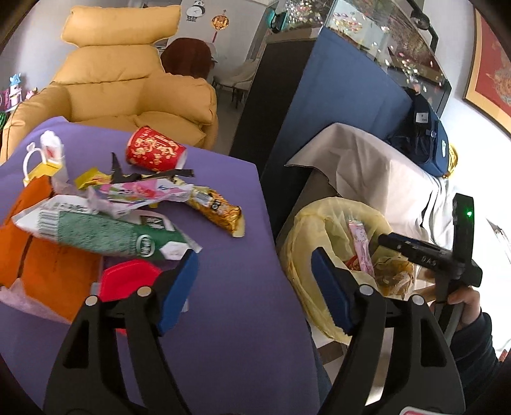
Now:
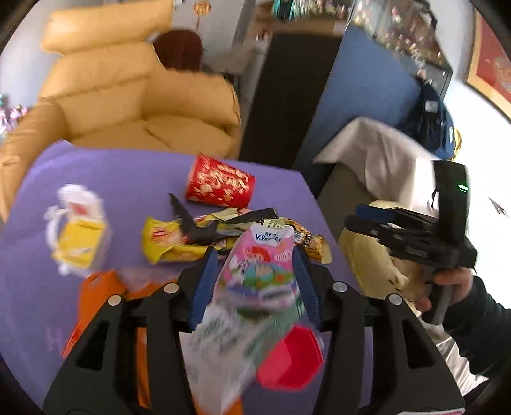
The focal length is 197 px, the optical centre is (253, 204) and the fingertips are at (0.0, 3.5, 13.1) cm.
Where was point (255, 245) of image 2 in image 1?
[151, 189]
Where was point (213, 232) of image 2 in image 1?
[132, 181]
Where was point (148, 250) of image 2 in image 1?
[80, 182]
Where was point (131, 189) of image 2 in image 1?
[95, 152]
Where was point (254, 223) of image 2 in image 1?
[165, 178]
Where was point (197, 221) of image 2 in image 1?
[125, 174]
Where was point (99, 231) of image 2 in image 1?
[57, 169]
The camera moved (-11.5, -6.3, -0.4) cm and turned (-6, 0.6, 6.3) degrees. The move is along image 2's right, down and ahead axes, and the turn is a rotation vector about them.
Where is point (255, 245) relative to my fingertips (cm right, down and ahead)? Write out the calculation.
Same point in image 1: (151, 189)
Lens distortion: too large to triangulate
Depth by eye ≈ 19.1 cm
Right of the camera ≈ 0.3 cm
Down from the camera ≈ 4.1 cm
Offset = (right, down, depth) - fingertips = (0.3, 4.1, 19.1) - (0.0, 3.5, 13.1) = (0.3, 0.6, 6.0) cm
Between the fingers? no
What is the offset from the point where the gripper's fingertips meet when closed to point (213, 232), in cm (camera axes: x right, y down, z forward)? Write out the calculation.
Same point in image 1: (132, 181)
Lens distortion: too large to triangulate
Depth by eye ≈ 21.3 cm
Right of the camera = (x - centre x) × depth / focal length = (213 - 253) × 21.3 / 197 = -4.3 cm
Down from the camera = (y - centre y) × depth / focal length = (232 - 204) × 21.3 / 197 = 3.0 cm
Offset = (right, down, depth) - fingertips = (-4.3, 3.0, 21.3) - (0.0, 3.5, 13.1) = (-4.3, -0.5, 8.2) cm
Between the fingers? no
